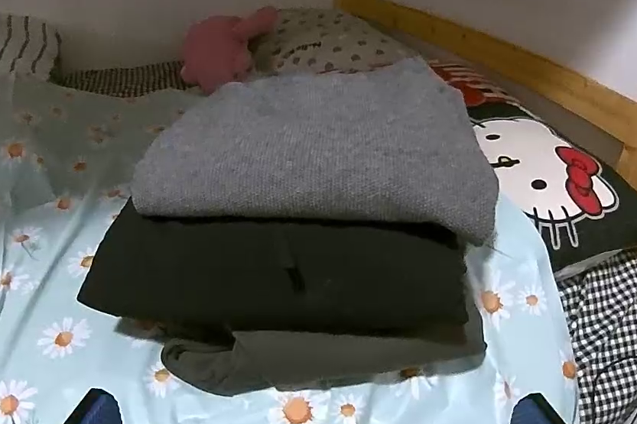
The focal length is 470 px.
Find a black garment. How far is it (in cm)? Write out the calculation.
Position in the image: (235, 273)
Opposite edges: (270, 329), (279, 220)
Apparent span = sqrt((279 - 270)^2 + (329 - 220)^2) = 109 px
True span ≈ 9.7 cm
Distance = focal length * true span / apparent span = 470 * 9.7 / 109 = 41.8 cm
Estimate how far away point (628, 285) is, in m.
0.617
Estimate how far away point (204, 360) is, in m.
0.470
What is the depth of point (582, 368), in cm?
55.2
